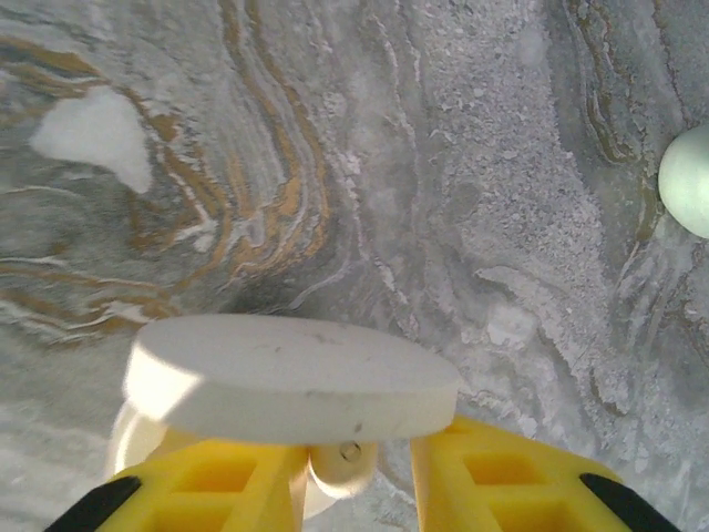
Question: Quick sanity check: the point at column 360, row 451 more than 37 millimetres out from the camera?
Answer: Yes

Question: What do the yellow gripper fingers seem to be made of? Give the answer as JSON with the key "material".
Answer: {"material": "plastic"}

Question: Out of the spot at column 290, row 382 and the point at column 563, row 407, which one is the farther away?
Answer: The point at column 563, row 407

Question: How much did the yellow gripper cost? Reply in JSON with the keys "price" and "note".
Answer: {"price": null, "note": "The photo doesn't show what the gripper cost, so I can't tell."}

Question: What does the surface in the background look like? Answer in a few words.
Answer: Grey, marble-like, with swirling brown and white veins

